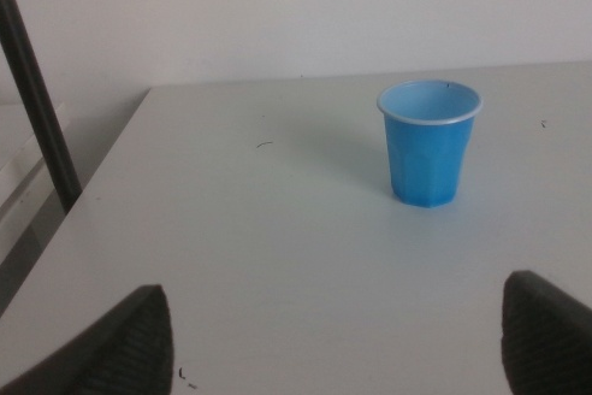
**my fingertips and the cup at (428, 107), less than 700 millimeters apart? Answer in JSON.**
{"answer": true}

